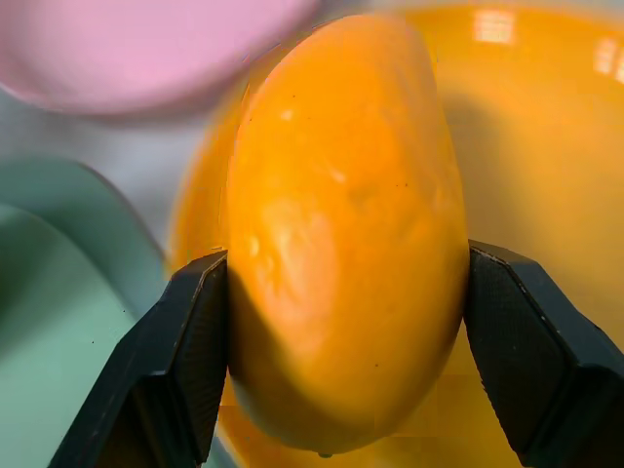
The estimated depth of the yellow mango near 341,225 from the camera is 7 cm.
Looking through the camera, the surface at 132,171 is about 16 cm away.
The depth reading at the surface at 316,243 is 7 cm.
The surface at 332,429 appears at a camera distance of 7 cm.
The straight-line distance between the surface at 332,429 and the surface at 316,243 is 4 cm.
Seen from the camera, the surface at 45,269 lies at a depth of 15 cm.
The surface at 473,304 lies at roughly 8 cm from the camera.
